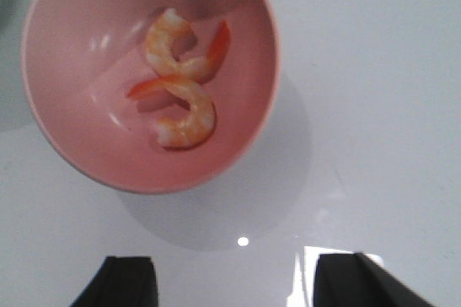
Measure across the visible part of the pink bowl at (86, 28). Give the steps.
Real span: about 13.1 cm
Opposite edges: (25, 87), (276, 87)
Span in pixels = 276 - 25 = 251 px
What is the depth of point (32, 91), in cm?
22.0
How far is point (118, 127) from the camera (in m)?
0.264
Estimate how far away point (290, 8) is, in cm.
26.5
